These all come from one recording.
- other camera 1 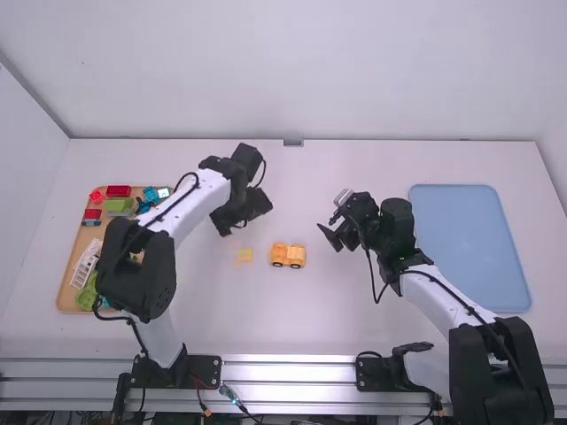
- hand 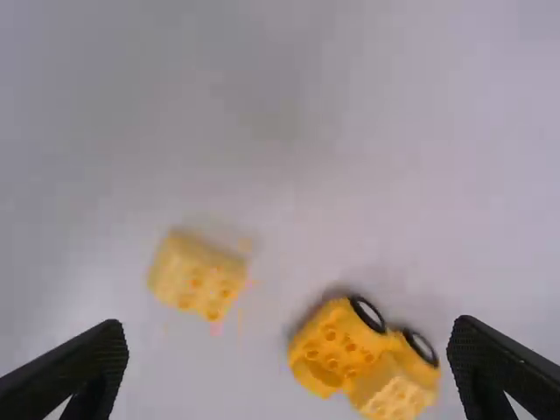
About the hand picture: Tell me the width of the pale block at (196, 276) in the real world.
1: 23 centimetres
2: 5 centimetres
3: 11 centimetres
2
